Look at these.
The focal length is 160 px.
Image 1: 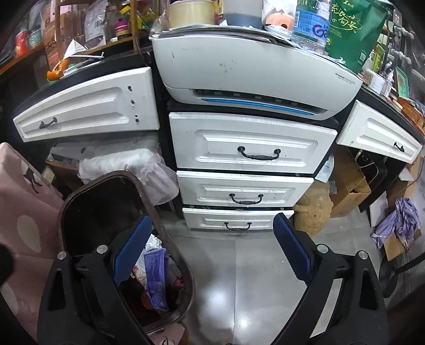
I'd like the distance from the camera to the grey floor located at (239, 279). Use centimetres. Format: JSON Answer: {"result_cm": 60.3}
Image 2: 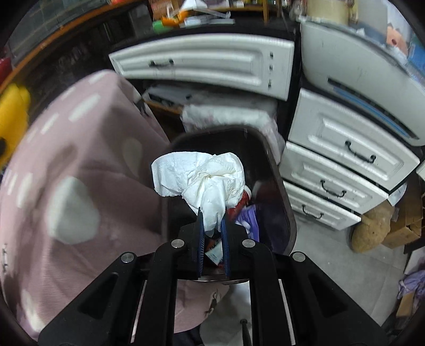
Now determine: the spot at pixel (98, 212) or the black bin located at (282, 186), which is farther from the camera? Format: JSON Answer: {"result": "black bin located at (282, 186)"}
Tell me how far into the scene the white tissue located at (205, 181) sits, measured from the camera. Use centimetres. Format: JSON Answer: {"result_cm": 12.3}
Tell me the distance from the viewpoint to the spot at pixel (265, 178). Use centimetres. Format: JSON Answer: {"result_cm": 32.2}
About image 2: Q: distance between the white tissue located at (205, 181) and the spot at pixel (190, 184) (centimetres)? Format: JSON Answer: {"result_cm": 1.5}
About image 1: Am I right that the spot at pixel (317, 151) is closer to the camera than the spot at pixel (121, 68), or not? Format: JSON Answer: {"result": false}
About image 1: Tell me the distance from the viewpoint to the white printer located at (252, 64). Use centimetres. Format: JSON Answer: {"result_cm": 21.1}
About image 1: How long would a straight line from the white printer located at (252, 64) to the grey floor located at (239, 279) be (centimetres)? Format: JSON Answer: {"result_cm": 75.6}
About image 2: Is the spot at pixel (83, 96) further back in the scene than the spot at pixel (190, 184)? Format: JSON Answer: {"result": true}
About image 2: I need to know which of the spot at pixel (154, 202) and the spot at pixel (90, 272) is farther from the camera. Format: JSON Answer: {"result": "spot at pixel (154, 202)"}
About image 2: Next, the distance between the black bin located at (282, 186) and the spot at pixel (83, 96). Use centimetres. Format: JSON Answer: {"result_cm": 43.5}
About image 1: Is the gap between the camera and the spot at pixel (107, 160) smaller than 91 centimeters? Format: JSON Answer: {"result": true}
